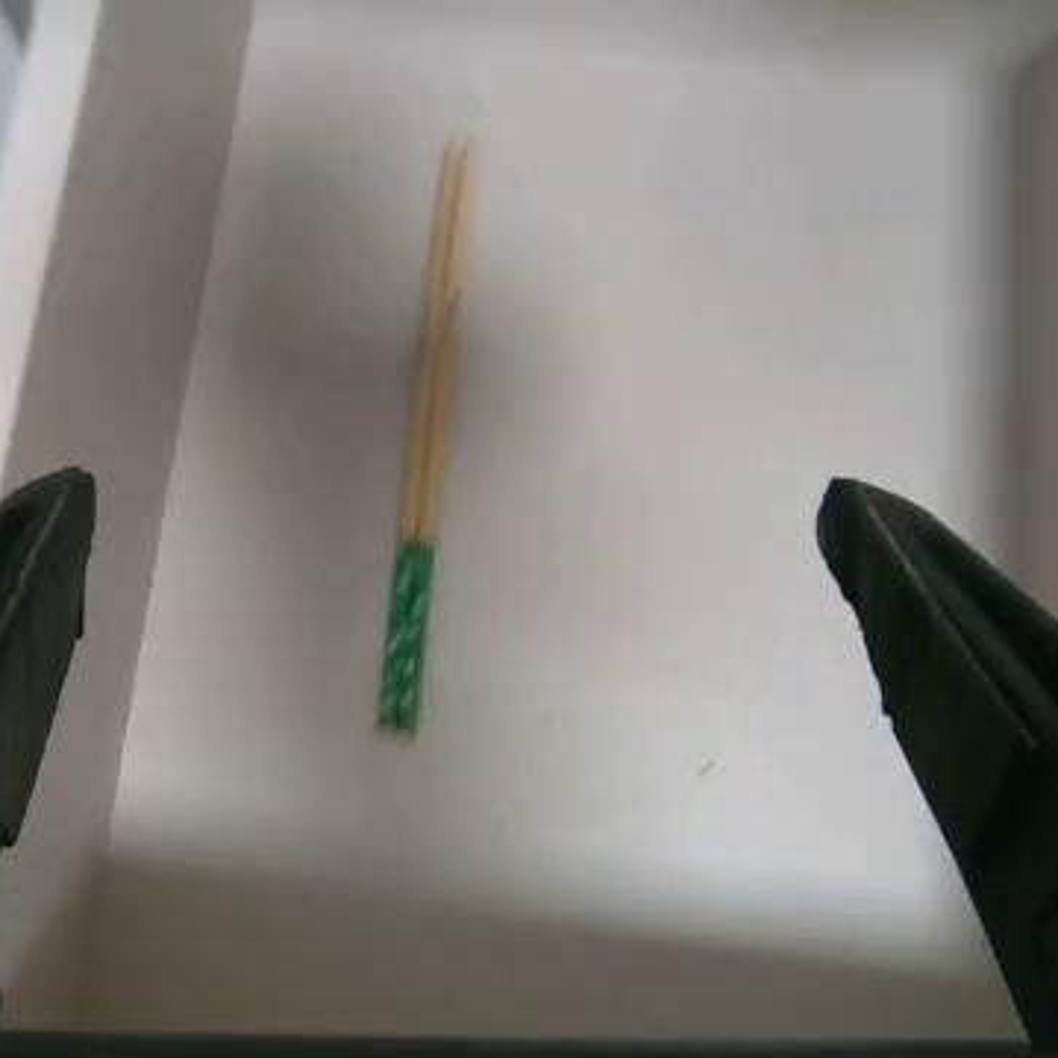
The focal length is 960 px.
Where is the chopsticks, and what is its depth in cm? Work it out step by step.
Pixel: (433, 383)
Opposite edges: (396, 732), (461, 142)
Apparent size = √((461 - 396)² + (732 - 142)²) = 594 px
Physical size ≈ 23.8 cm
Depth = focal length · physical size / apparent size = 960 · 23.8 / 594 = 38.5 cm
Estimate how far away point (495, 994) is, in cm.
34.4
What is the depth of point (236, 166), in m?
0.393
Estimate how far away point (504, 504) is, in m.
0.372
